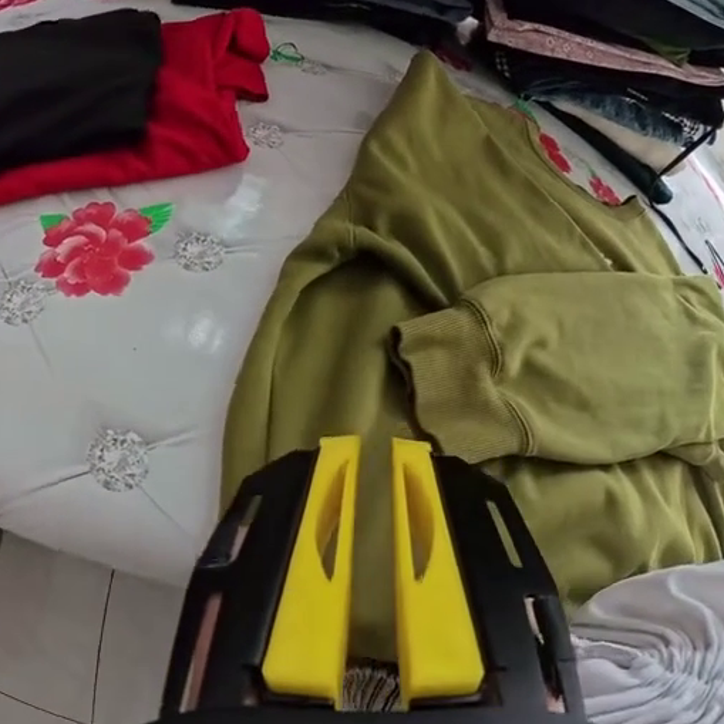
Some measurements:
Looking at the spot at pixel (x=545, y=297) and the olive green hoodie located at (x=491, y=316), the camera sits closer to the olive green hoodie located at (x=491, y=316).
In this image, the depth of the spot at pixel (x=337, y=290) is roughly 26.6 centimeters.
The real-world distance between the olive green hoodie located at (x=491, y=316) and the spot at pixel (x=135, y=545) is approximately 27.2 centimeters.
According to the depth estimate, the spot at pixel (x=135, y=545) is 18.1 centimeters from the camera.
